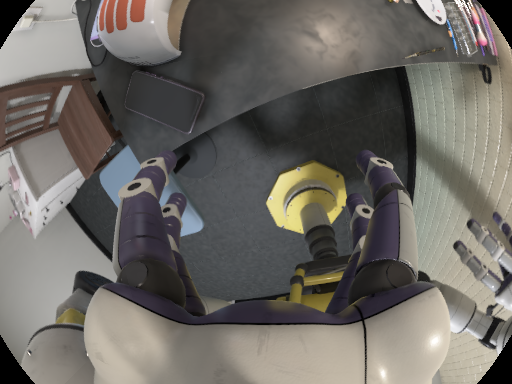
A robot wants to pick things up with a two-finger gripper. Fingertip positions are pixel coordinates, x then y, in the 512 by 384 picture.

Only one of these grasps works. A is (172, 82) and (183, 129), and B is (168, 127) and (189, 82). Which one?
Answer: B

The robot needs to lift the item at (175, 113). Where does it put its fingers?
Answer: [[155, 122], [170, 76]]

